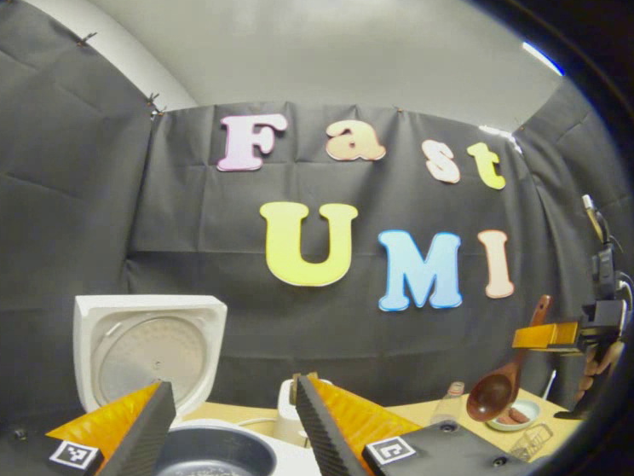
the depth at the surface at column 184, row 80? In metres, please. Leave out the unit.
=> 2.279
Between the surface at column 55, row 252 and the surface at column 360, row 127, what's closest to the camera?
=> surface at column 55, row 252
How far does the camera sit from the surface at column 380, row 235? In metres, please. Leave out the unit.
=> 0.991
Seen from the camera, which is farther off, the surface at column 268, row 72 or the surface at column 428, row 383?
=> surface at column 268, row 72
What's the range from the camera to the surface at column 397, row 333? In metres, please. Leave out the unit.
=> 0.882
